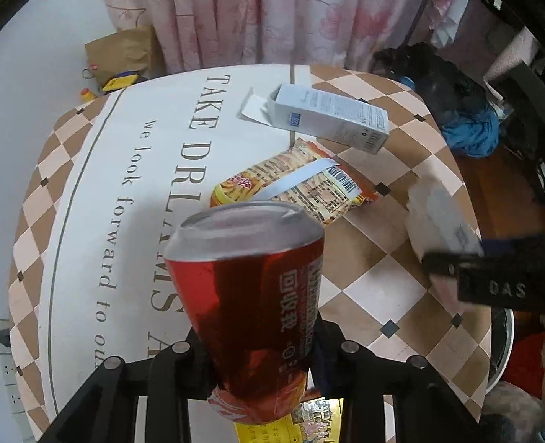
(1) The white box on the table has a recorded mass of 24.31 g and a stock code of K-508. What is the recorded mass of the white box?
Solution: The recorded mass of the white box is 24.31 g.
(2) What is the distance between the camera and the spot at pixel x=113, y=344, in metres? Roughly is fine.
Solution: 0.14 m.
(3) Okay, the orange snack bag at x=296, y=184 versus the spot at x=258, y=299: which one's closer to the camera?
Solution: The spot at x=258, y=299.
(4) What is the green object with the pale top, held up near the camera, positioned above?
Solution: The object with the pale top held near the camera is red rather than green, and it is above the table.
(5) If I'm looking through this camera, how far away is the yellow flat pack at x=289, y=429, in metres? Roughly is fine.
Solution: 0.12 m.
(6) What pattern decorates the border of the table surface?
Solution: The border has a checkered pattern of brown and cream diamonds.
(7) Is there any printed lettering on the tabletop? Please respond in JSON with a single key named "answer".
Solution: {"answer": "yes"}
(8) Has the white box at x=331, y=115 got more than 0.09 m of space between it and the camera?
Solution: Yep.
